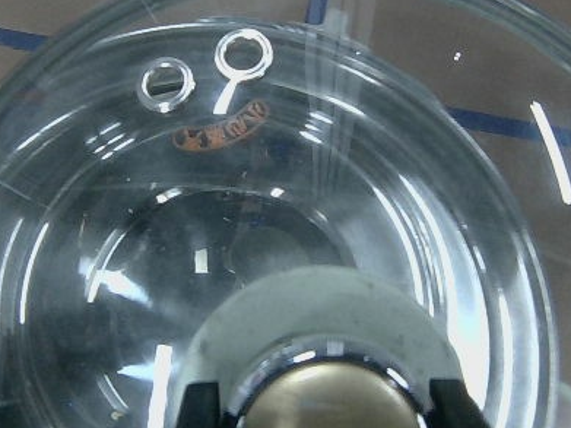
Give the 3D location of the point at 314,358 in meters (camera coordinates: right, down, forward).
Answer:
(0.006, 0.029, 0.139)

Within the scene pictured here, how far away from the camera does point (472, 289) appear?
240 millimetres

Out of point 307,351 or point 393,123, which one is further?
point 393,123

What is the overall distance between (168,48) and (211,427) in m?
0.123

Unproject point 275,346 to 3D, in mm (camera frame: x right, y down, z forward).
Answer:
(-2, 29, 149)

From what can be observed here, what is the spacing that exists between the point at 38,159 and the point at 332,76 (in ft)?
0.324

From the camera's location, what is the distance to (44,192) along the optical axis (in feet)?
0.720

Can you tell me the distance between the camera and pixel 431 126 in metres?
0.227

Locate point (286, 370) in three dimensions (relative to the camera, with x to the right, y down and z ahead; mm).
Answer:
(0, 31, 137)

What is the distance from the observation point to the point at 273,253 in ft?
0.838

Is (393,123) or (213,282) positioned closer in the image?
(393,123)

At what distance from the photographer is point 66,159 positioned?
0.219m

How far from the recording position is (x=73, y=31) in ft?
0.643

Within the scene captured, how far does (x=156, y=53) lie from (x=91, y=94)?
0.080 ft

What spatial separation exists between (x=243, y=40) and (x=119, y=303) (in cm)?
10.5

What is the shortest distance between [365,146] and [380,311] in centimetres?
8.8

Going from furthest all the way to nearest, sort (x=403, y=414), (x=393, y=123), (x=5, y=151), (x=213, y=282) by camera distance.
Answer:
(x=213, y=282), (x=393, y=123), (x=5, y=151), (x=403, y=414)

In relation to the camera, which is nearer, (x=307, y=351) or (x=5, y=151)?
(x=307, y=351)

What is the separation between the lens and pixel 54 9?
14.03 inches

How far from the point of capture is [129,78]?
21.4 cm

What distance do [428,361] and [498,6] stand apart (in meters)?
0.109

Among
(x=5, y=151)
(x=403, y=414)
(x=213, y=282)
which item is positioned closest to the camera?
(x=403, y=414)

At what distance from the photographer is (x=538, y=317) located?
236 mm
